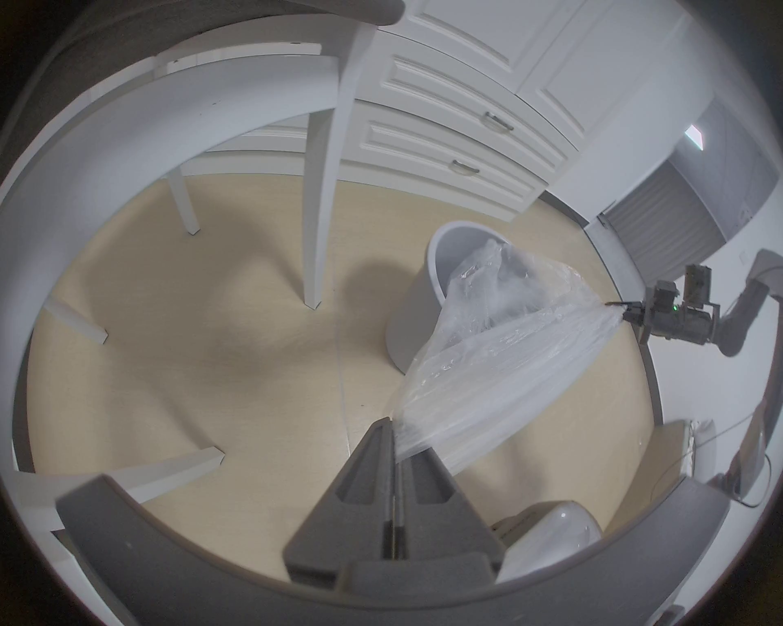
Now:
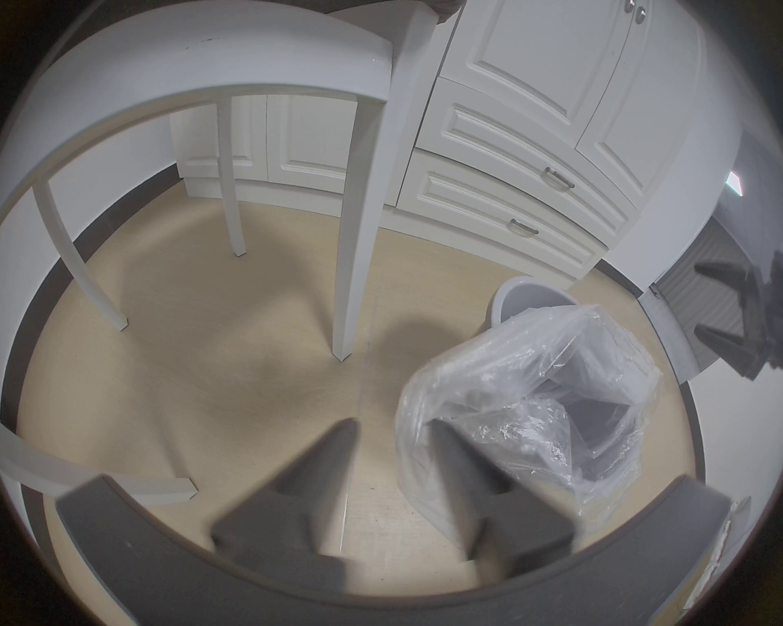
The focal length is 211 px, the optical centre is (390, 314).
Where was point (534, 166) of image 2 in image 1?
[473, 110]
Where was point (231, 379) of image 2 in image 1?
[223, 348]
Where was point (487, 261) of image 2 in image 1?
[432, 200]
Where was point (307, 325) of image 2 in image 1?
[277, 284]
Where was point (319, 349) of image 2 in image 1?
[293, 303]
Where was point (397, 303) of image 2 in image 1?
[353, 250]
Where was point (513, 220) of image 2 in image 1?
[454, 161]
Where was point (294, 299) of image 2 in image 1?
[259, 263]
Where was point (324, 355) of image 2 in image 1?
[298, 307]
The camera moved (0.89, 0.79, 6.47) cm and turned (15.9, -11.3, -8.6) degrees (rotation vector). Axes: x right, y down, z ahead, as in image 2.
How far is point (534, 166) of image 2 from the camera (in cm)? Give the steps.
Same point in image 1: (473, 110)
Lens distortion: too large to triangulate
Depth ≈ 41.6 cm
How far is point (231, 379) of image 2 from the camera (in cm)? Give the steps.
Same point in image 1: (223, 348)
Lens distortion: too large to triangulate
Depth ≈ 28.4 cm
